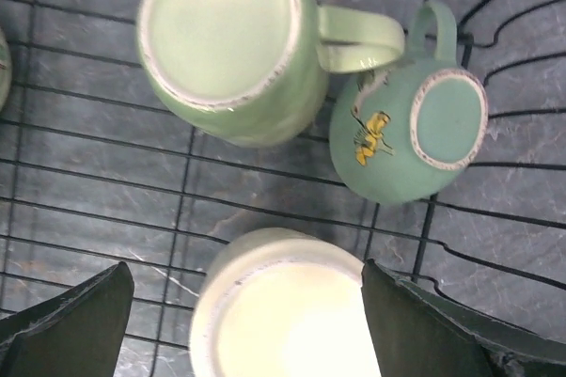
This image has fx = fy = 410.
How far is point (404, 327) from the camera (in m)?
0.108
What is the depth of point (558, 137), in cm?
29.2
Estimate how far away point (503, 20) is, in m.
0.280
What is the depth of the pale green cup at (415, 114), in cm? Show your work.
True size ≈ 8.7 cm
Opposite edges: (347, 185), (461, 68)
Size in pixels = √((461 − 347)² + (185 − 68)²) = 163 px
Distance from the camera = focal length × true size / size in pixels = 410 × 8.7 / 163 = 21.9 cm
